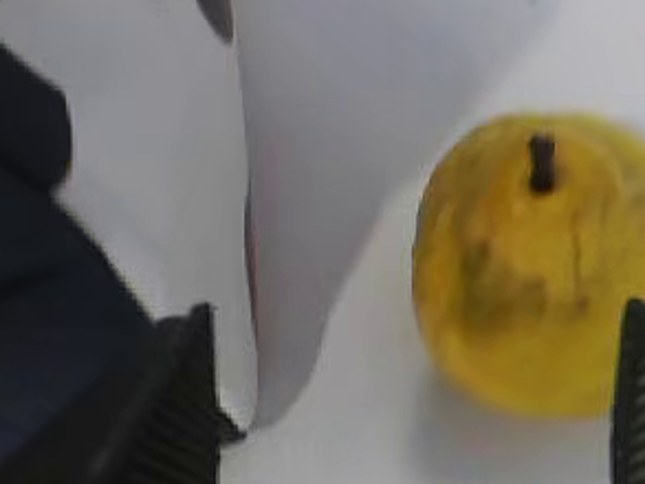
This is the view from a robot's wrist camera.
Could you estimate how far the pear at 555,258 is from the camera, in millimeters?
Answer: It's roughly 209 mm from the lens.
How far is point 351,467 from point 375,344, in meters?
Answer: approx 0.033 m
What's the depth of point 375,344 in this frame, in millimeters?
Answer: Looks like 283 mm.
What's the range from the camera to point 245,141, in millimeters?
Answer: Maybe 297 mm.
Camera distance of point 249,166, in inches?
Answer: Approximately 12.5 in.
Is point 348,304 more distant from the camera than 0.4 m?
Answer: No
